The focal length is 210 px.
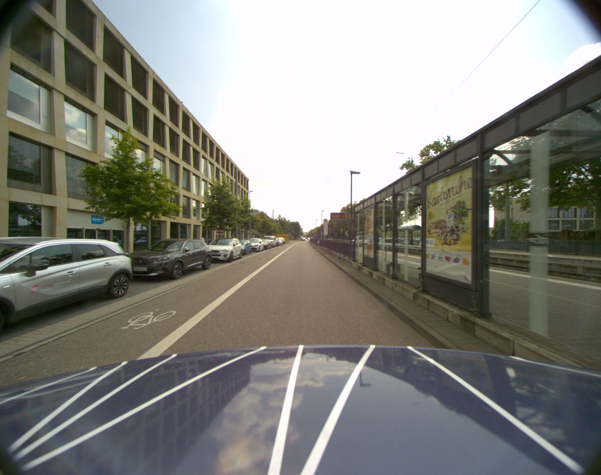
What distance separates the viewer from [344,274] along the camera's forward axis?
8.89 meters

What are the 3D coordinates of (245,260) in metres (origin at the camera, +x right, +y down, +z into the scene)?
(-4.27, 1.59, 16.05)

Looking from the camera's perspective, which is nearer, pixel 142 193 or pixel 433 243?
pixel 433 243

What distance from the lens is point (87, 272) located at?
4813mm

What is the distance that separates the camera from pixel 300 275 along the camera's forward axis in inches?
365

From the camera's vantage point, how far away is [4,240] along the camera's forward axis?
36.0ft

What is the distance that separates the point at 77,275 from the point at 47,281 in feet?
1.69

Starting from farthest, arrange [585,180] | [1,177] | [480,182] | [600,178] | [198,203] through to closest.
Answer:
1. [198,203]
2. [585,180]
3. [600,178]
4. [1,177]
5. [480,182]

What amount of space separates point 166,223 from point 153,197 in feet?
46.8

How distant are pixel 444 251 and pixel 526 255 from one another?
16.7m

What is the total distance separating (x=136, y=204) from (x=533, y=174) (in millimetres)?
13791

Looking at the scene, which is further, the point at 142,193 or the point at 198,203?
the point at 198,203

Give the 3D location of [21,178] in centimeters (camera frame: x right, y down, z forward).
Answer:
(-1571, -346, 1183)

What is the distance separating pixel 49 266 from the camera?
5.24 m

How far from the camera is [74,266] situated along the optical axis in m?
4.58

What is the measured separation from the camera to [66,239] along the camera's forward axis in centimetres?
1391

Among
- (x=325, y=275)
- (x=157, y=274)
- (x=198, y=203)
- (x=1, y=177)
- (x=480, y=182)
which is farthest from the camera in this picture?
(x=198, y=203)

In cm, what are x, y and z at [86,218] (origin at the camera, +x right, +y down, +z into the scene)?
(-1576, -154, 1545)

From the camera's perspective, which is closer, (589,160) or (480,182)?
(480,182)

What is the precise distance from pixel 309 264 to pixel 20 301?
35.3ft

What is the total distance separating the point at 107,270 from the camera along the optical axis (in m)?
5.33

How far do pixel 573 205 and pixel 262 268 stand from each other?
3331cm

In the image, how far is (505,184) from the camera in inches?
172
